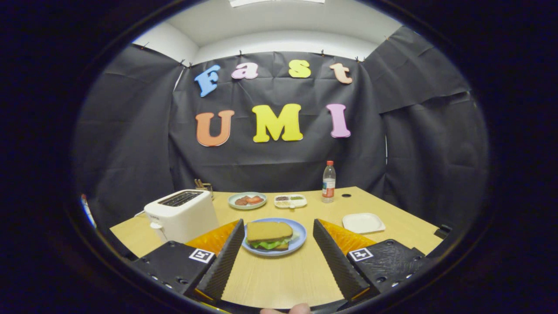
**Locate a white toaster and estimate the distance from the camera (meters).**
(181, 214), 0.215 m

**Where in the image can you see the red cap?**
(330, 163)

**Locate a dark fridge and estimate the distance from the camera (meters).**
No dark fridge visible.

